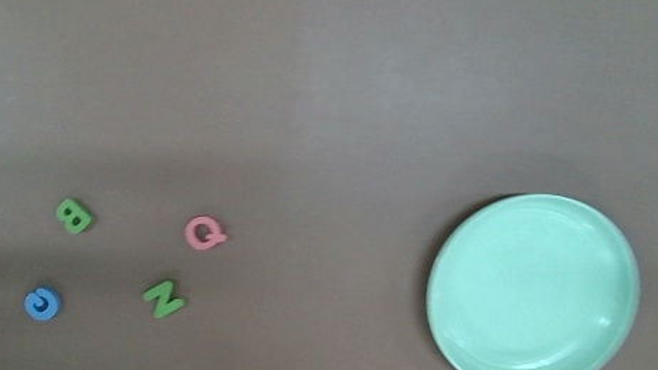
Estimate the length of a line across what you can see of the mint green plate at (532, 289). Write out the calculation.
Actual size ≈ 19.9 cm
Edges: (427, 294), (637, 294)
Size in pixels = 637 − 427 = 210 px
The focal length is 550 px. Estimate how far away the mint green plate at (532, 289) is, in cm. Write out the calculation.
Depth = focal length × actual size ÷ size in pixels = 550 × 19.9 ÷ 210 = 52.1 cm
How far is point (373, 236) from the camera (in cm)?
53.4
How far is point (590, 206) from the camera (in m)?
0.529
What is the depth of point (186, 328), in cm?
55.0
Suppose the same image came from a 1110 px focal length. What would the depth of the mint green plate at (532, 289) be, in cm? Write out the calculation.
Depth = focal length × actual size ÷ size in pixels = 1110 × 19.9 ÷ 210 = 105.2 cm
